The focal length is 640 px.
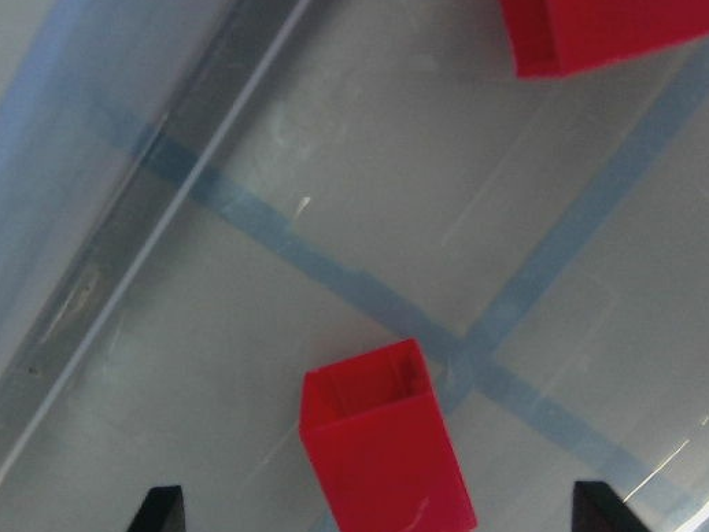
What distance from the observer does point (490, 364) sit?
0.178 m

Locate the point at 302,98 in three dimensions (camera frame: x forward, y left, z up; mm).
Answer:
(155, 13, 41)

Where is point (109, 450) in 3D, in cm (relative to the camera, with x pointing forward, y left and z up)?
(18.0, 7.1, -5.3)

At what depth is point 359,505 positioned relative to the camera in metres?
0.144

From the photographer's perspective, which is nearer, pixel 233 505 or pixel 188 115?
pixel 188 115

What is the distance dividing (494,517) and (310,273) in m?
0.094

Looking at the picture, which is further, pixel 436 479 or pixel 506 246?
pixel 506 246

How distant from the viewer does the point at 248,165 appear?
15.9cm

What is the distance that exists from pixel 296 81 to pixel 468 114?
43mm

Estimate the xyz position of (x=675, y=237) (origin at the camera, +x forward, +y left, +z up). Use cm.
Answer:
(17.0, -8.4, 0.7)

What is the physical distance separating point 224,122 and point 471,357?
9.1 centimetres

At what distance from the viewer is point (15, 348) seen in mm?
168

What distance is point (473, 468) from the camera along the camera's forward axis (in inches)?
7.36

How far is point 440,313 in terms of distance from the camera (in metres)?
0.173

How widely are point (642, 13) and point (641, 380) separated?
103mm

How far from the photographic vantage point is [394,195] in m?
0.163

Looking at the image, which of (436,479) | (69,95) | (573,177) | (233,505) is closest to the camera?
(69,95)

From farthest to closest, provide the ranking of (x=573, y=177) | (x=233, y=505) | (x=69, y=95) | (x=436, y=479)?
(x=233, y=505) > (x=573, y=177) > (x=436, y=479) > (x=69, y=95)

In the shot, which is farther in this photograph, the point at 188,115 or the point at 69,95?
the point at 188,115

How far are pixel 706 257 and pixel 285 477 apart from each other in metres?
0.130

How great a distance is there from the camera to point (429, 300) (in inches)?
6.77

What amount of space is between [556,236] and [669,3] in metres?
0.064

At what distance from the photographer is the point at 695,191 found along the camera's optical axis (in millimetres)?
167
